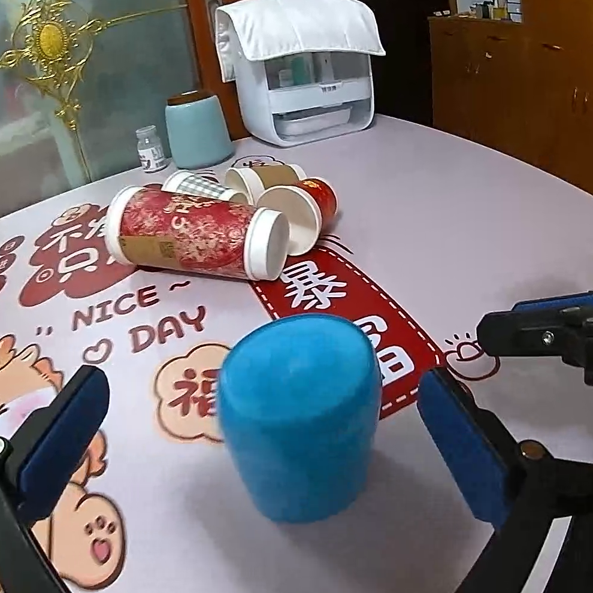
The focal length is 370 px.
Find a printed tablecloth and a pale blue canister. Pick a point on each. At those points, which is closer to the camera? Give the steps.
Printed tablecloth: at (471, 242), depth ≈ 34.7 cm
Pale blue canister: at (199, 129), depth ≈ 61.6 cm
Depths: 34.7 < 61.6
Closer: printed tablecloth
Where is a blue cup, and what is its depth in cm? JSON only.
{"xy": [302, 419], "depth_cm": 11.3}
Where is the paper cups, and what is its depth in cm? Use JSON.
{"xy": [202, 233], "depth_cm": 31.9}
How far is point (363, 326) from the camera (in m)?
0.278
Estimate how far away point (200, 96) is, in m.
0.605
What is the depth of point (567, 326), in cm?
9.0
